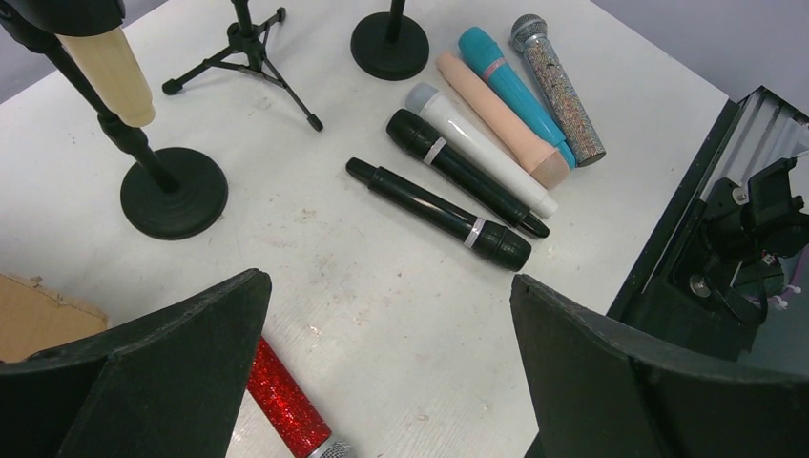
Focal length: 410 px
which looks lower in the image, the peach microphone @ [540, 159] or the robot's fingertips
The robot's fingertips
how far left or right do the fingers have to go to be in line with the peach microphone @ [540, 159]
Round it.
Right by 17 cm
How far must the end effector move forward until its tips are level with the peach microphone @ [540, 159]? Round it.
About 31 cm
